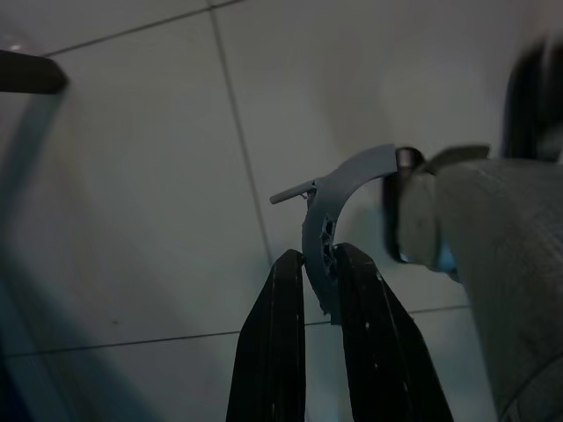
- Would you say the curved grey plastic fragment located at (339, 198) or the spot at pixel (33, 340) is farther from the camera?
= spot at pixel (33, 340)
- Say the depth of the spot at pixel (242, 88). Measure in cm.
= 59.2
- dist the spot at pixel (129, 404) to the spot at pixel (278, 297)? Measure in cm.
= 101.2
